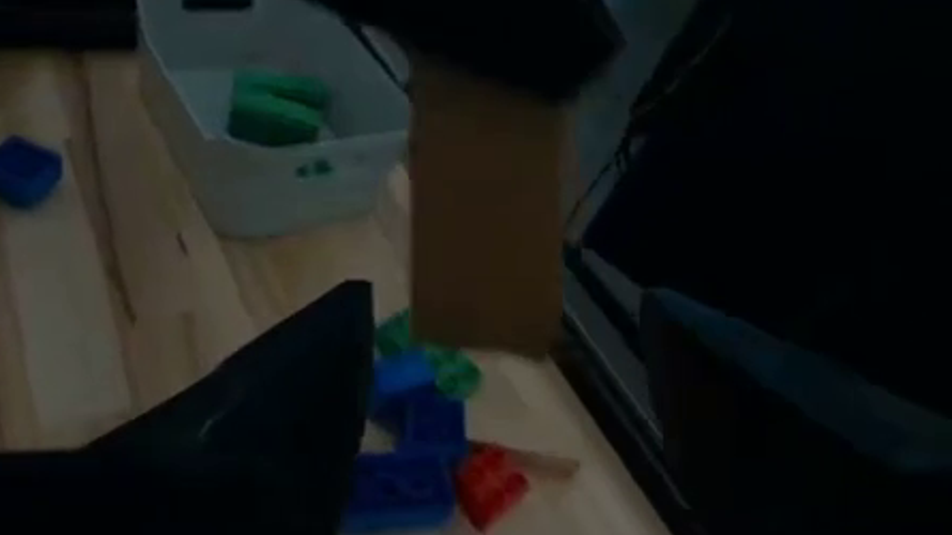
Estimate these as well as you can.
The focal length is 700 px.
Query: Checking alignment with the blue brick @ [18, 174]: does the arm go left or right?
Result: Left
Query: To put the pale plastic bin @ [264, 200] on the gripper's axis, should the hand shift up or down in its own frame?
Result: Down
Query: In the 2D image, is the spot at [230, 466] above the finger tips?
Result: No
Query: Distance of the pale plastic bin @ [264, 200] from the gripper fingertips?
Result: Approx. 337 mm
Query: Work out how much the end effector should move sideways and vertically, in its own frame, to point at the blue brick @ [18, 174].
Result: Left: 255 mm / down: 73 mm
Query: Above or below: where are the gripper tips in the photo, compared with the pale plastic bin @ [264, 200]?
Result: Below
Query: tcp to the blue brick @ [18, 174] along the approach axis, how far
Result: Approx. 274 mm
